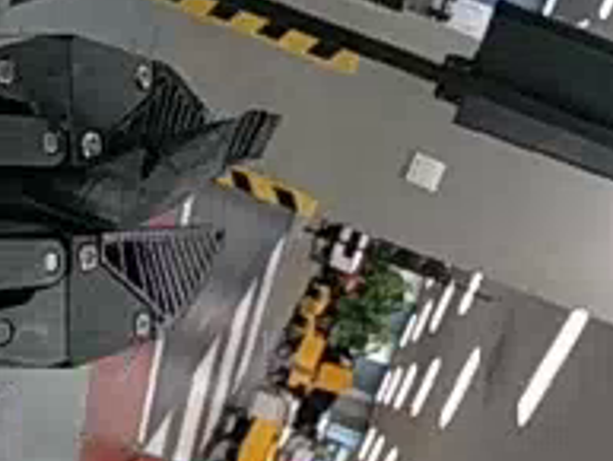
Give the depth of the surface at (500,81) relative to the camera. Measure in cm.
About 156.4 centimeters
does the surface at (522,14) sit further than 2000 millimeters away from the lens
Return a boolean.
False
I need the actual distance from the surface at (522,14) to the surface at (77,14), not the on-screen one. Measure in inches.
About 50.7 inches
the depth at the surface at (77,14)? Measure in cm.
About 211.3 centimeters
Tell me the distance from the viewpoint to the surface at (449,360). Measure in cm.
About 820.8 centimeters
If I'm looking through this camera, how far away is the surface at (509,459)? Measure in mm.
About 5307 millimeters
